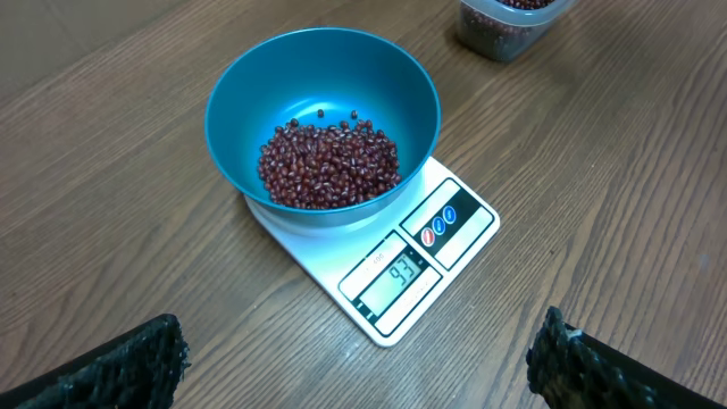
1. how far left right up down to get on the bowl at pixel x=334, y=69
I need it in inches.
left: 1.1; up: 1.4
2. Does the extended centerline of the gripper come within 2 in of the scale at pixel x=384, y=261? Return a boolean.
false
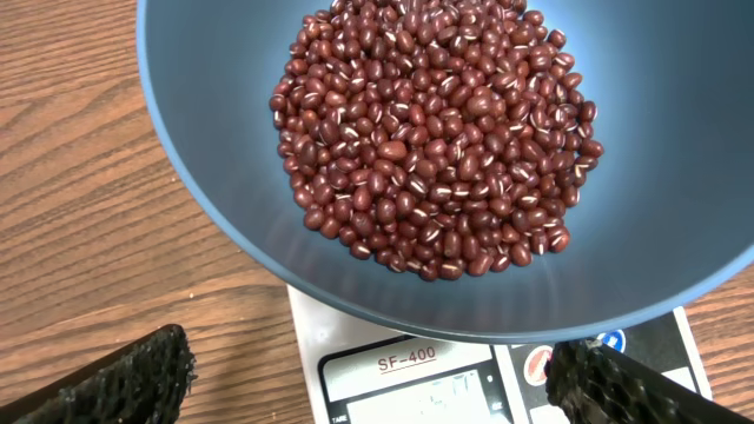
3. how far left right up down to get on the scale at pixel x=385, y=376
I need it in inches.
right: 0.1; down: 1.9
